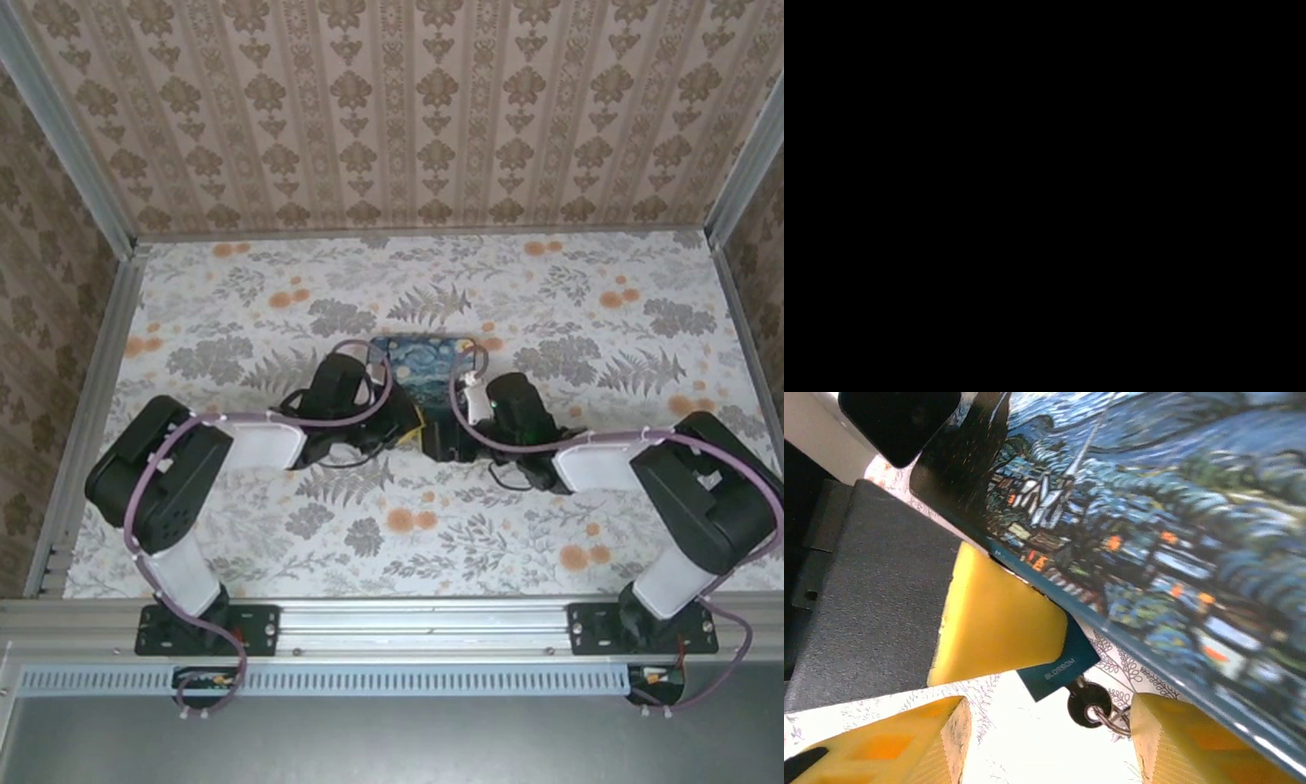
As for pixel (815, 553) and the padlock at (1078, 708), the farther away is the padlock at (1078, 708).
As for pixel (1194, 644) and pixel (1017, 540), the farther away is pixel (1017, 540).
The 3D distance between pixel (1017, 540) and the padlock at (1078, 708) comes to 9.1 cm.
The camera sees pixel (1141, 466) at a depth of 6.5 cm.
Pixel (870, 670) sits 6.8 cm from the camera.
